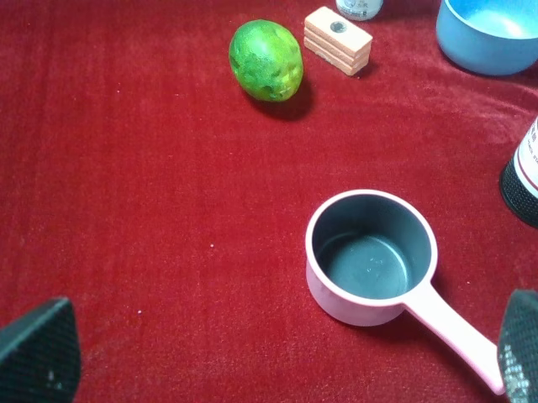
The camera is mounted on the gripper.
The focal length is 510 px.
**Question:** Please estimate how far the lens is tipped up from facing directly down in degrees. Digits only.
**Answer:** 33

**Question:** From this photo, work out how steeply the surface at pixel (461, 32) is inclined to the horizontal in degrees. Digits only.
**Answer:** 87

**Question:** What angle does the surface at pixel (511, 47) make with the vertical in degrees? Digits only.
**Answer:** 4

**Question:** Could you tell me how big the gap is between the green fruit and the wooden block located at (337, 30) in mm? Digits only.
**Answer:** 46

